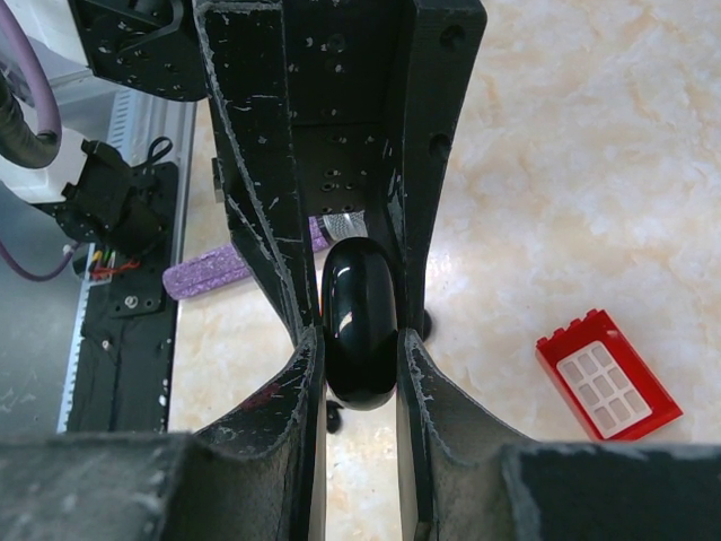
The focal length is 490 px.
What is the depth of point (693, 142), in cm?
46.9
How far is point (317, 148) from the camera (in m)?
0.172
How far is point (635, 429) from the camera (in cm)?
37.9
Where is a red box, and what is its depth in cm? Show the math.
Pixel: (617, 399)
Endpoints: (569, 326), (643, 435)
Span in the image = sqrt((643 - 569)**2 + (435 - 326)**2) = 132 px
Actual span ~ 9.9 cm
Depth = focal length * actual span / span in the image = 490 * 9.9 / 132 = 36.8 cm
